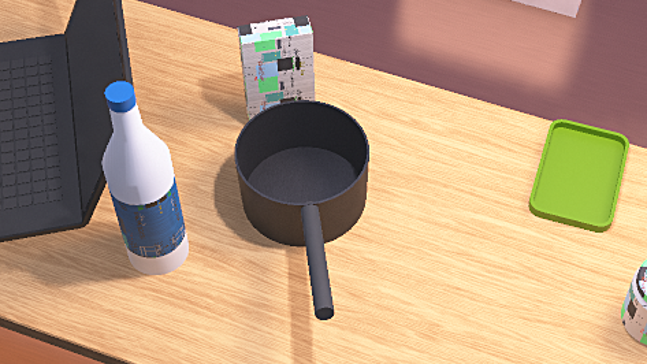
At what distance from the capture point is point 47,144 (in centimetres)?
149.6

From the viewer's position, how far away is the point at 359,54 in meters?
2.526

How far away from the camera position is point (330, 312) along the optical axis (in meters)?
1.211

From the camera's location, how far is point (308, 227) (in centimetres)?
129.9

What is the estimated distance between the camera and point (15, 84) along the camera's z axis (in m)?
1.563

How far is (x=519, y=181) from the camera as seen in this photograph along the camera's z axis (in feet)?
4.791

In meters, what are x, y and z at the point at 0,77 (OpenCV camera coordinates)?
(-0.452, -0.148, 1.571)

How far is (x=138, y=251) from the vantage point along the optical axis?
1343 millimetres

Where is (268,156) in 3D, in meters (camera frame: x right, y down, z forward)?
(-0.073, -0.034, 1.487)

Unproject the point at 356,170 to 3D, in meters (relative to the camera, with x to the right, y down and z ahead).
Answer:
(0.045, -0.016, 1.472)

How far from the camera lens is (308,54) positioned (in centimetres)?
142.8

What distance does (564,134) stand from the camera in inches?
59.22
